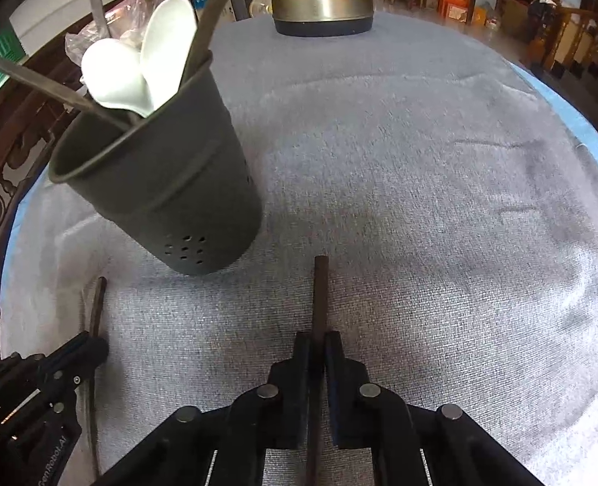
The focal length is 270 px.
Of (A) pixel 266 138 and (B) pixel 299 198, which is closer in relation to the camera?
(B) pixel 299 198

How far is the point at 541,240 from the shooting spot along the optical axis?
127 millimetres

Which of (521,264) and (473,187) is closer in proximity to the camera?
(521,264)

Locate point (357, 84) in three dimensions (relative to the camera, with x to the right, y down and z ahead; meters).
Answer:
(0.054, -0.158, 0.222)

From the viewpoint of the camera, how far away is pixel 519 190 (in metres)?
0.148

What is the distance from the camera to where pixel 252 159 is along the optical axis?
0.187 m

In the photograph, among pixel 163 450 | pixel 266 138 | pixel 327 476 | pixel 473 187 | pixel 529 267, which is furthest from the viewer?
pixel 266 138

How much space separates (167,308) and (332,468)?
0.428 feet

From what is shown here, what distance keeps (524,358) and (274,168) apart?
0.659ft

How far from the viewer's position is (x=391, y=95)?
0.683ft

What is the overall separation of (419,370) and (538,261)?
114mm

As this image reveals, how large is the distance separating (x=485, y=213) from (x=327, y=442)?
167 millimetres

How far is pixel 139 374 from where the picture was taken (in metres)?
0.127

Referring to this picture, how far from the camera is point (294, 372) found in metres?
0.090

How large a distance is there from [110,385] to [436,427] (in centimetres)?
18.7

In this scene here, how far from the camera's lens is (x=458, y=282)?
0.125m

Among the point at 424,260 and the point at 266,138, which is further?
the point at 266,138

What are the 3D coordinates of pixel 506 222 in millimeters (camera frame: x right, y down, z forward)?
(138, -18, 137)

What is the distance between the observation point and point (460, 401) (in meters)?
0.095

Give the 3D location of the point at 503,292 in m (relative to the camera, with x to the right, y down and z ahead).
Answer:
(0.119, 0.026, 0.118)

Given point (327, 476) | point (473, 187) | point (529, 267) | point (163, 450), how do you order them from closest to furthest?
point (163, 450), point (327, 476), point (529, 267), point (473, 187)

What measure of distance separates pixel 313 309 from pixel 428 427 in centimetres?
8.1

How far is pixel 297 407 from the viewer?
0.239ft
